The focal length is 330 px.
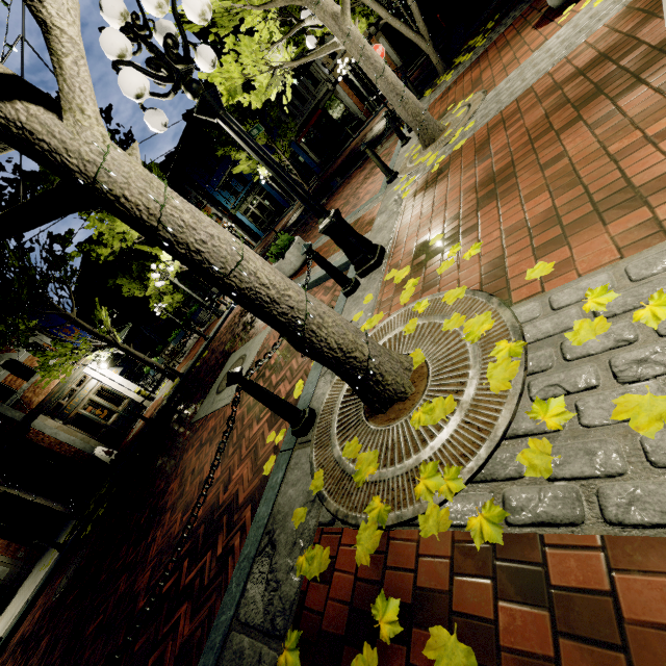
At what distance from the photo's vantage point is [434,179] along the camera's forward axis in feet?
15.6

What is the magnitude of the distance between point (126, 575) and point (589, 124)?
7.43 m

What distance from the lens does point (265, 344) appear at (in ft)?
22.2

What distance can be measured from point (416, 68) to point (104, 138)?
23.6 m

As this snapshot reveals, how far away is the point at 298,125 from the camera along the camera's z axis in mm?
27484

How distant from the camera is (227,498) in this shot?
3.78 meters

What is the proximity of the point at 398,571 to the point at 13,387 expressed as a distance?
17.3m

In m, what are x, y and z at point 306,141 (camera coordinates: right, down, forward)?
(-2.26, -16.38, 28.41)

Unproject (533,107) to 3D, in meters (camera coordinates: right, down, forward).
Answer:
(2.25, -2.53, 3.73)

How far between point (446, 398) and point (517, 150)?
289 centimetres

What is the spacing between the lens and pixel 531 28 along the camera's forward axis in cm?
583

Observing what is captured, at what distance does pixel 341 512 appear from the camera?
208cm

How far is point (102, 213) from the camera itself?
1369 centimetres

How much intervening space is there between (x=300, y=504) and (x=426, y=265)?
243 cm

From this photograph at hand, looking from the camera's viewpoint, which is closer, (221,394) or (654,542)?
(654,542)

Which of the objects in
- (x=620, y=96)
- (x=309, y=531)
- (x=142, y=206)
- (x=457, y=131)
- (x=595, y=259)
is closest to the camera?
(x=142, y=206)

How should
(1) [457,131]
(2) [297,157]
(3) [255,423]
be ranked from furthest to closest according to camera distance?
(2) [297,157] → (1) [457,131] → (3) [255,423]

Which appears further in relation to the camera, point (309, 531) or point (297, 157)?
point (297, 157)

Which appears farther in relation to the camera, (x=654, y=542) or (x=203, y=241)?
(x=203, y=241)

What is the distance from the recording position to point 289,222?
21734 millimetres

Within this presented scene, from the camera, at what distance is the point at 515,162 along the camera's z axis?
3.24 metres

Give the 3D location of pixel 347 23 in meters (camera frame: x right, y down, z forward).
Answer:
(0.22, -4.75, 5.11)

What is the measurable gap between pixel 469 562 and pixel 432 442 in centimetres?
59
